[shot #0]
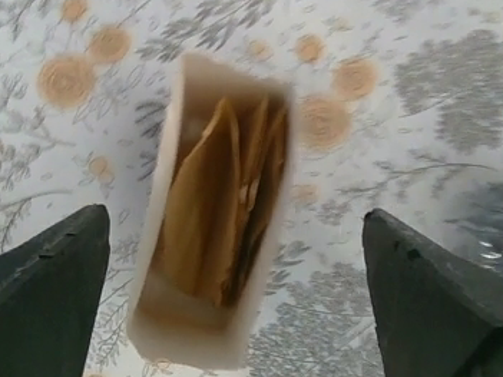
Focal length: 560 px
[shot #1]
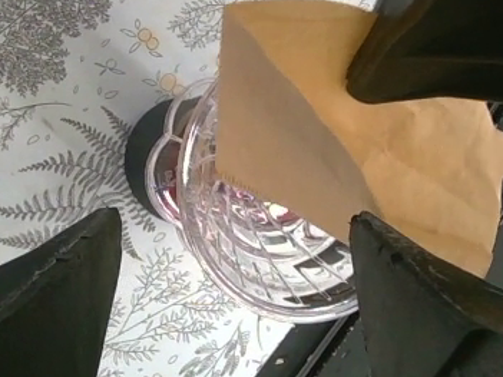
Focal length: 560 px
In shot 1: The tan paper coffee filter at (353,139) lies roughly 47 millimetres from the fingertips.
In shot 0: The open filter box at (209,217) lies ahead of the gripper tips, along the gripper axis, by 71 millimetres.
